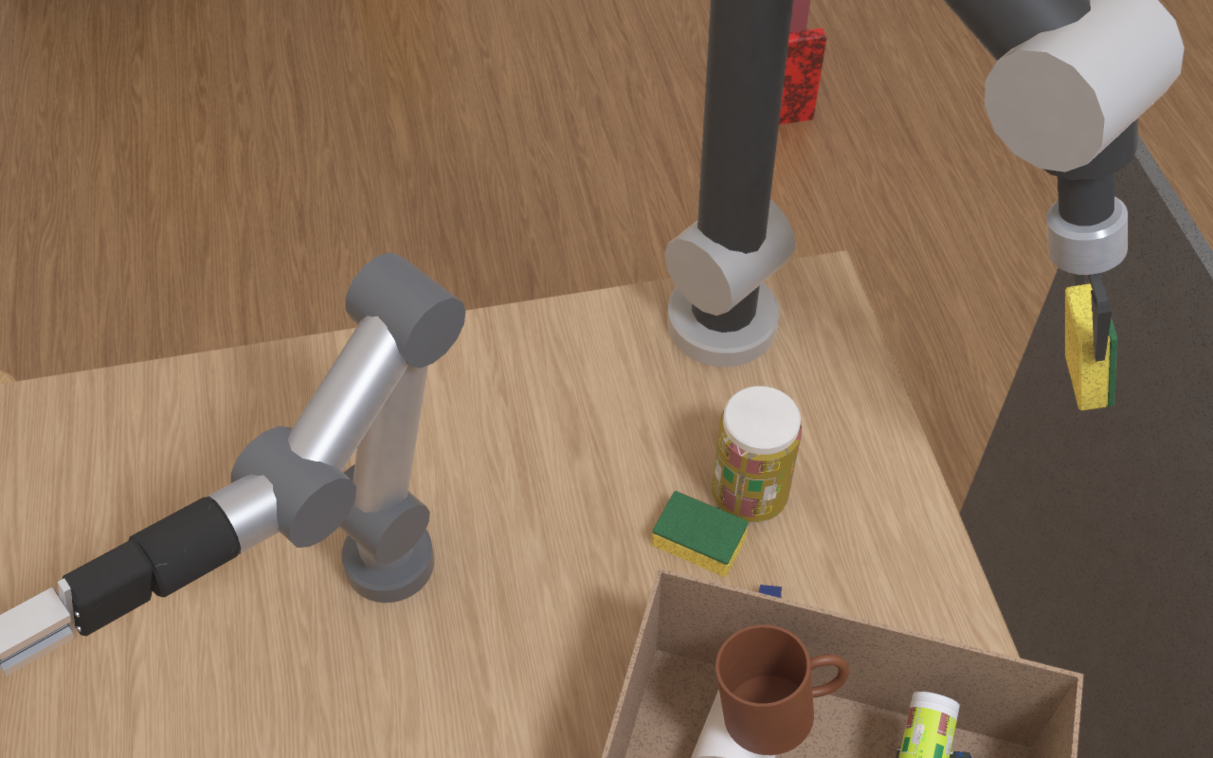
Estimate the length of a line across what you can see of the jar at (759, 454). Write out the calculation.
Actual size ~ 8.3 cm
Edges: (717, 449), (795, 459)
Size in pixels = sqrt((795 - 717)**2 + (459 - 449)**2) = 79 px
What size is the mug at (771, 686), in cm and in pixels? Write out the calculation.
Actual size ~ 11.4 cm
Edges: (741, 746), (796, 637)
Size in pixels = sqrt((796 - 741)**2 + (746 - 637)**2) = 122 px
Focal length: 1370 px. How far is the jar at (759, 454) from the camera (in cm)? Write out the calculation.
Depth = focal length * actual size / size in pixels = 1370 * 8.3 / 79 = 143.9 cm
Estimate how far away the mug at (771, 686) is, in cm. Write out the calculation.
Depth = focal length * actual size / size in pixels = 1370 * 11.4 / 122 = 128.0 cm
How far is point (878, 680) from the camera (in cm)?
135.6
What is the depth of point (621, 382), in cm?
165.3
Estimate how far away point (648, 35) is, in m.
3.369
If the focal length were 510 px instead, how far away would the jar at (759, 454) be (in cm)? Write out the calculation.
Depth = focal length * actual size / size in pixels = 510 * 8.3 / 79 = 53.6 cm
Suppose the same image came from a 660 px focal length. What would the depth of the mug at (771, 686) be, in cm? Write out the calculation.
Depth = focal length * actual size / size in pixels = 660 * 11.4 / 122 = 61.7 cm
